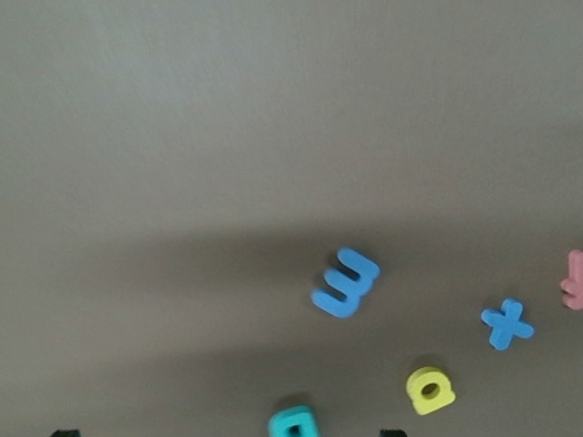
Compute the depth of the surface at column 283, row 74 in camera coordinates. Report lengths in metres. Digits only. 0.265
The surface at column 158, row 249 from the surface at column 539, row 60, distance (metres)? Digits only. 0.228
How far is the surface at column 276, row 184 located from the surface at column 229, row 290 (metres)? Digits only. 0.064
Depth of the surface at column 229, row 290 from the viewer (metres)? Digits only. 0.277
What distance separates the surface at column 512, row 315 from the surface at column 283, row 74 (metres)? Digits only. 0.187
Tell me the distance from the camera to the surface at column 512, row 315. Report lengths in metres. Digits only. 0.294
